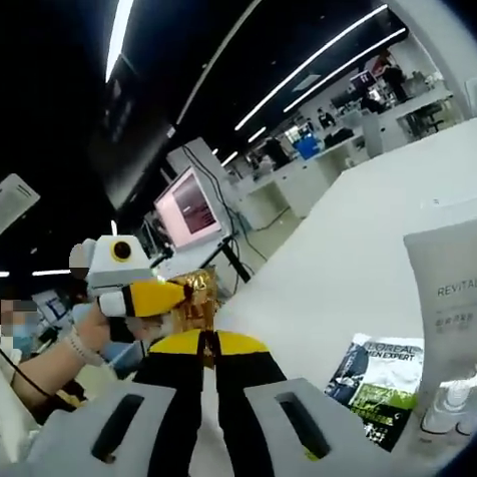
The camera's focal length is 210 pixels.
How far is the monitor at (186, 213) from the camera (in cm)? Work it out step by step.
Actual span: about 22.4 cm
Edges: (172, 183), (199, 239)
Span in the image = sqrt((199 - 172)^2 + (239 - 183)^2) = 62 px
Distance from the camera = focal length * actual span / span in the image = 210 * 22.4 / 62 = 75.9 cm
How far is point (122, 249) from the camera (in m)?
0.239
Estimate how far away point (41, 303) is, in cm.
376.1
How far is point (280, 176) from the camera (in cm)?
273.9
